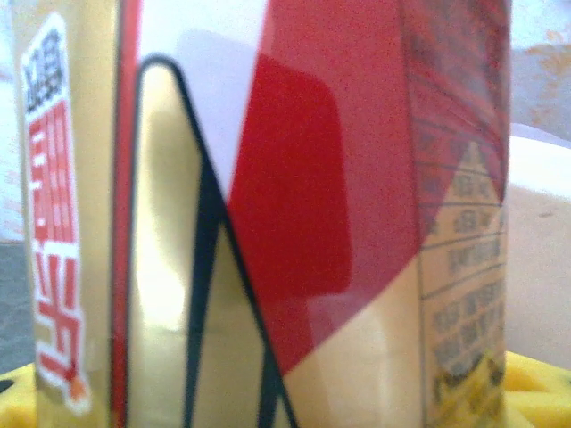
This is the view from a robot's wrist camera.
Compute the depth of the surface at 531,59 in camera coordinates. (in cm) 29.9 centimetres
the surface at 4,97 vs the surface at 17,279, which is further away the surface at 17,279
Say which is more distant from the camera: the surface at 7,174 or the surface at 538,106. the surface at 7,174
How far is the surface at 533,292 from me, looking through this camera (cm)? 23.2 centimetres
How far apart, point to point, are the surface at 538,106 and the surface at 518,37 (cm)? 8.0 centimetres
camera to the surface at 518,37 distance pls
(in cm) 28.7 centimetres
The surface at 4,97 from the surface at 17,279, distance (cm)? 38.2 centimetres
